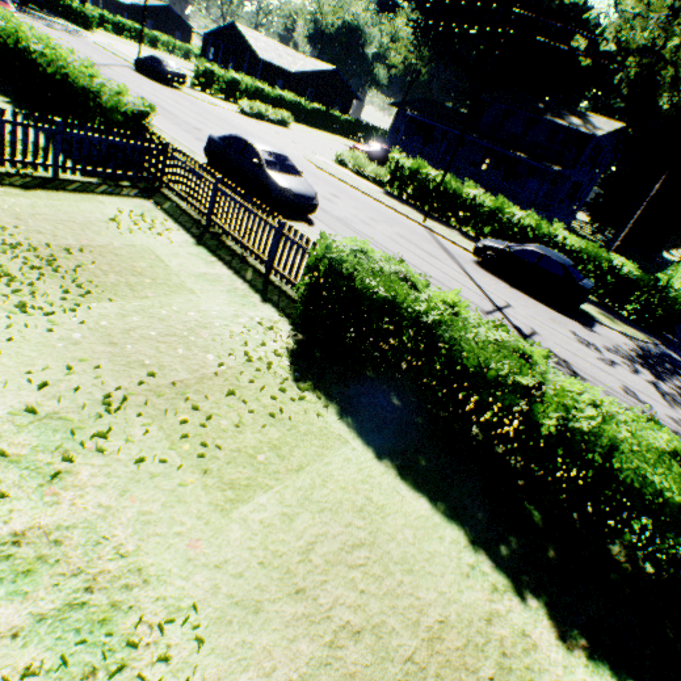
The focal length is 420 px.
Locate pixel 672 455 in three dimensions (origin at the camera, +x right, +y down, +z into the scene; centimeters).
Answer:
(406, 139, 504)

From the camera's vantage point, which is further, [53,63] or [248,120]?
[248,120]

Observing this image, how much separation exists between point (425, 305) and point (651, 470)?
11.6 ft

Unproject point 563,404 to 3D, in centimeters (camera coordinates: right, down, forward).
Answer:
(282, 79, 522)

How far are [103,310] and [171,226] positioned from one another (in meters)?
4.08

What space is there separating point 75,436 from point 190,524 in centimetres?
156

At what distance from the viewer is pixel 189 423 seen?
520 centimetres

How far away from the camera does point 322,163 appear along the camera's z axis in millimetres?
25314

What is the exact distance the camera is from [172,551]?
394cm

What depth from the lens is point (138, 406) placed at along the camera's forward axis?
5153 mm

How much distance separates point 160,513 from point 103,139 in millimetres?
9617

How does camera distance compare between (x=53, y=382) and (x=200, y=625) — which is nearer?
(x=200, y=625)

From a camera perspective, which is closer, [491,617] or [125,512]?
[125,512]

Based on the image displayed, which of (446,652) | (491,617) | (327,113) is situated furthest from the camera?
(327,113)

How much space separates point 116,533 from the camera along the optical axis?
3914 millimetres

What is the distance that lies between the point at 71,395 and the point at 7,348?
109 centimetres

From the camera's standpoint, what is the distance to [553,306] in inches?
628

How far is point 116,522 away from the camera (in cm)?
399

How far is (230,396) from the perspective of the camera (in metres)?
5.80

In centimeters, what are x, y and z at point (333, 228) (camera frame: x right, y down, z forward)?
(-21, -394, 1438)

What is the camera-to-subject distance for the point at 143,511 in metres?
4.15

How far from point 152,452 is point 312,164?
22695mm

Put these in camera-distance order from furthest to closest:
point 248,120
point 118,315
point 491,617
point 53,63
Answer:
point 248,120 > point 53,63 > point 118,315 > point 491,617
